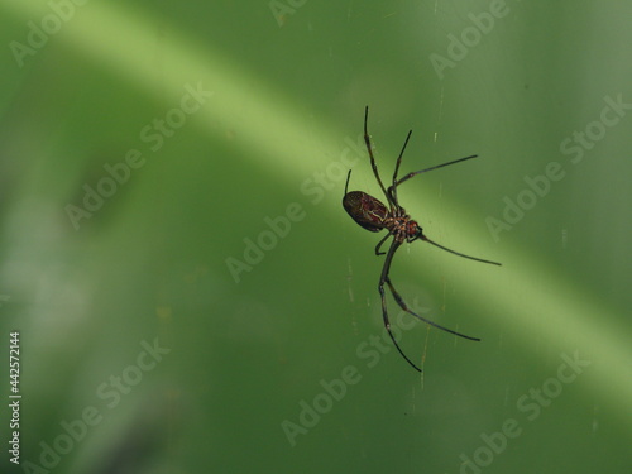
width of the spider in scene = 37 mm.
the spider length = 75 mm.
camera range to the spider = 302 mm.
